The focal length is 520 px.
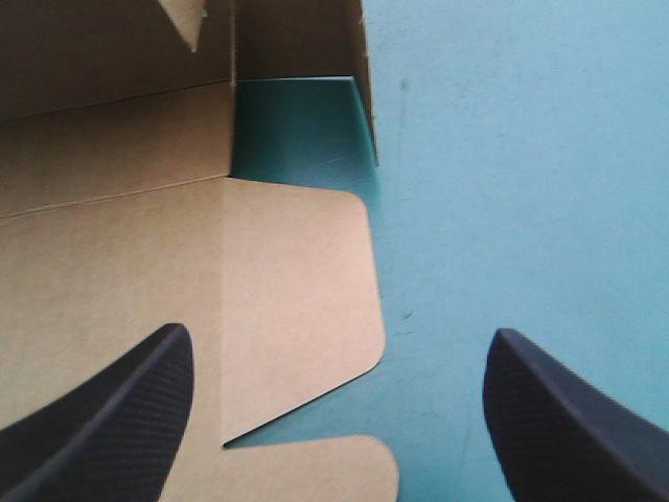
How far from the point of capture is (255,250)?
1.127 feet

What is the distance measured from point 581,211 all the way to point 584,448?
0.283 meters

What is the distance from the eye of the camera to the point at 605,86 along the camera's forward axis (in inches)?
14.75

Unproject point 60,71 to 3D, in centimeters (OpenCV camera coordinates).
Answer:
(-20.0, -11.4, 38.2)

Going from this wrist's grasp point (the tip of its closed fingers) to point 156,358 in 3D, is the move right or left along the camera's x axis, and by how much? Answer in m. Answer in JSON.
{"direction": "left", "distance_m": 0.035}

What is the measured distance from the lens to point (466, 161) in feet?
1.176

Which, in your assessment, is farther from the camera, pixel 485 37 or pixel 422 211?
pixel 485 37

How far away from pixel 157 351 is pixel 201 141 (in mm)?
313

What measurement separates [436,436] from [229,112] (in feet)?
0.903

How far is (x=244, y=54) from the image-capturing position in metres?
0.389

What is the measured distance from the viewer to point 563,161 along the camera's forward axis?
34.9 centimetres

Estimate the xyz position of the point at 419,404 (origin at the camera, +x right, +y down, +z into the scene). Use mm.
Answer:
(48, 98, 288)

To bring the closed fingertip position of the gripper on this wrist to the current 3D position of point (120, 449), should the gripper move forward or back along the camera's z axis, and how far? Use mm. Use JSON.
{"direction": "back", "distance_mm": 37}

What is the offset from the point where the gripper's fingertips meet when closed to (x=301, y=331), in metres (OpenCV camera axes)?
(-0.020, 0.031, 0.191)

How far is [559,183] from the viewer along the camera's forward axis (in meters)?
0.342

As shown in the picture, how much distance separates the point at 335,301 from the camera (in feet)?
1.051

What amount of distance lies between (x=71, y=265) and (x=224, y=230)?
0.347ft

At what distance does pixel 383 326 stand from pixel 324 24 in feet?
0.686

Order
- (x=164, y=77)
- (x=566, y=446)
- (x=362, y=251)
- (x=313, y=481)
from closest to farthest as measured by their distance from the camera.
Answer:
(x=566, y=446) → (x=313, y=481) → (x=362, y=251) → (x=164, y=77)

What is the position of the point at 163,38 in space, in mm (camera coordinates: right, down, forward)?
(-118, -131, 363)

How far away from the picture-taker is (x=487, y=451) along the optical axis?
0.896ft

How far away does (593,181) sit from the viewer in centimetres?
34.0

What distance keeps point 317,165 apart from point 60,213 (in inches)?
7.44

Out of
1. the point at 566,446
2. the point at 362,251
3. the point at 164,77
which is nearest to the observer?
the point at 566,446

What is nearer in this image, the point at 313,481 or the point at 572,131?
the point at 313,481

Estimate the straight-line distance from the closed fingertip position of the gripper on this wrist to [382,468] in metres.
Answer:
0.180

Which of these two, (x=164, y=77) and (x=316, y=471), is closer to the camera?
(x=316, y=471)
